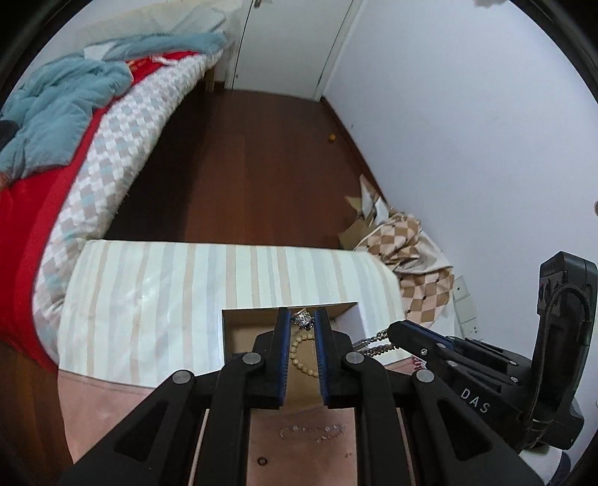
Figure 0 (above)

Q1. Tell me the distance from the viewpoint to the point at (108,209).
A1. about 342 mm

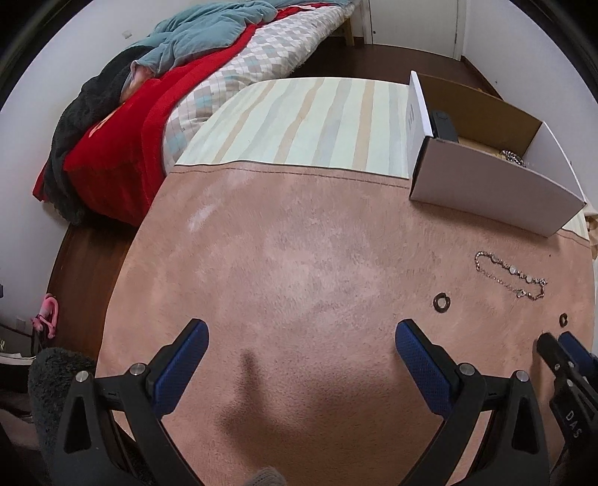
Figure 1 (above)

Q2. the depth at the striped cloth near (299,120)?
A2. about 246 mm

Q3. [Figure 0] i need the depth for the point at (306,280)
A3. about 369 mm

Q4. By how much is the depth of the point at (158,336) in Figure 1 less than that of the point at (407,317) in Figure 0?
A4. 535 mm

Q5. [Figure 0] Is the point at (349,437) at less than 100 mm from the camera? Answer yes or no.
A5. no

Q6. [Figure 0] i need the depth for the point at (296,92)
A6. about 1831 mm

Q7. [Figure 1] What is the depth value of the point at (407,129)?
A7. about 198 mm

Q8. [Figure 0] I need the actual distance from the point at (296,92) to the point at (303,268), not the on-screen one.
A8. about 2149 mm

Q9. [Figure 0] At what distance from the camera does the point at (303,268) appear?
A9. about 377 mm

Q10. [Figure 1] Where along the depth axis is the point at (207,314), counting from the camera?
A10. about 170 mm

